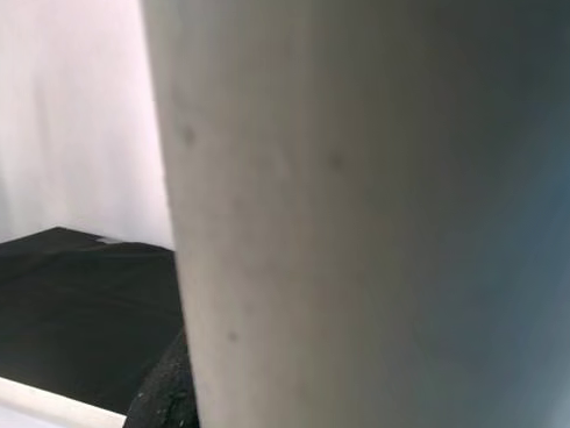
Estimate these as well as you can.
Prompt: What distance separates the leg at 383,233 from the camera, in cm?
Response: ~4.7 centimeters

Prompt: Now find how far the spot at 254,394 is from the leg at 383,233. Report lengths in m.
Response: ~0.026 meters

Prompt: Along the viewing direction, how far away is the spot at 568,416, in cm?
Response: ~5.7 centimeters

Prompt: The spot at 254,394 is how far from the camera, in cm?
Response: ~5.7 centimeters

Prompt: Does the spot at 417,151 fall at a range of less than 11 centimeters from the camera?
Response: yes

